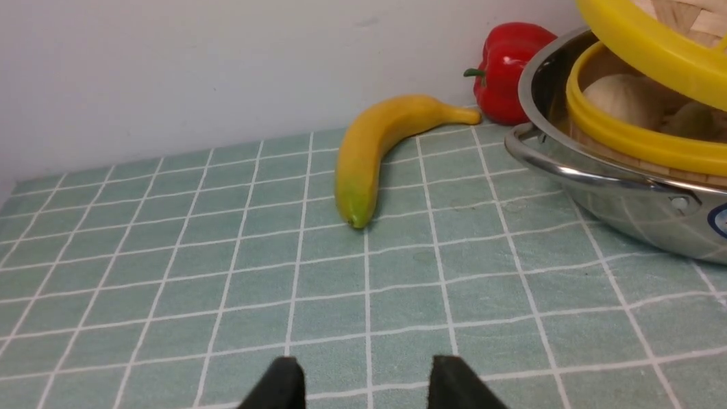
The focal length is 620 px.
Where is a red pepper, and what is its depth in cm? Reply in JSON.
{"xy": [510, 59], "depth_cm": 47.5}
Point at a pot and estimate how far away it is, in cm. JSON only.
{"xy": [630, 214], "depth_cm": 34.2}
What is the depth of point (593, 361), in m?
0.309
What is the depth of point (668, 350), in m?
0.307
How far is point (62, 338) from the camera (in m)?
0.381
